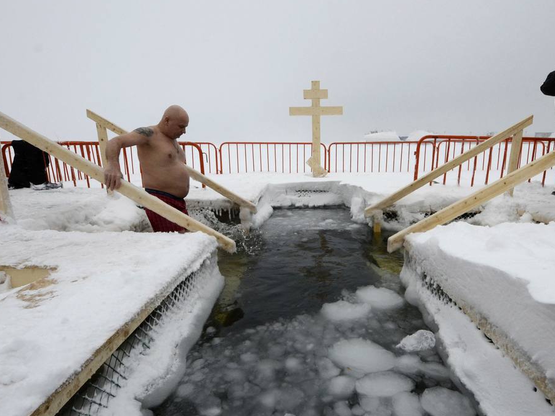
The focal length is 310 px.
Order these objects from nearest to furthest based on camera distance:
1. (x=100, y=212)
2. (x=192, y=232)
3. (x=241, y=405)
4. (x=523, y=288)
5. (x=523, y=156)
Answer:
(x=523, y=288) → (x=241, y=405) → (x=192, y=232) → (x=100, y=212) → (x=523, y=156)

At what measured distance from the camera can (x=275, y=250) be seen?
3974 millimetres

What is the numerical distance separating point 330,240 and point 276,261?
99 cm

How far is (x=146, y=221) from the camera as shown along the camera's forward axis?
4.45 metres

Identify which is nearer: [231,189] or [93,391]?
[93,391]

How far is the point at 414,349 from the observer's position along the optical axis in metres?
2.00

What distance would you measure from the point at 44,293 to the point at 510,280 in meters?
2.37

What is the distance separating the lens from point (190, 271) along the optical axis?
2332mm

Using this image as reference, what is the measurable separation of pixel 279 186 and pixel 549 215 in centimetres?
455

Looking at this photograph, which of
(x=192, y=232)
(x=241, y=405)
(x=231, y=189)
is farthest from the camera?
(x=231, y=189)

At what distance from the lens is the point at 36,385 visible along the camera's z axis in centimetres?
111

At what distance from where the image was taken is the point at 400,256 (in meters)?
3.58

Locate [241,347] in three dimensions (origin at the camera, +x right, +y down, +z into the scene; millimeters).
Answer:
(-230, 939, 2137)

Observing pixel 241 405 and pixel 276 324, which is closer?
pixel 241 405

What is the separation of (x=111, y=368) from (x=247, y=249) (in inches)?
96.4

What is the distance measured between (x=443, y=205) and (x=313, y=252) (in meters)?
2.24

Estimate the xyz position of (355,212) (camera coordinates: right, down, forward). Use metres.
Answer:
(1.41, 0.08, 5.40)

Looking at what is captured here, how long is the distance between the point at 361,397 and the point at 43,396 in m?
1.40

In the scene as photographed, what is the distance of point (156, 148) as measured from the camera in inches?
142

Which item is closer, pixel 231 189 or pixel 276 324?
pixel 276 324

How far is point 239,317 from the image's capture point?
250 cm

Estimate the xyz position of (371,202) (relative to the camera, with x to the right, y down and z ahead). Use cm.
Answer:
(159, -9, 504)

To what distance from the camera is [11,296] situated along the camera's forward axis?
1.72 metres
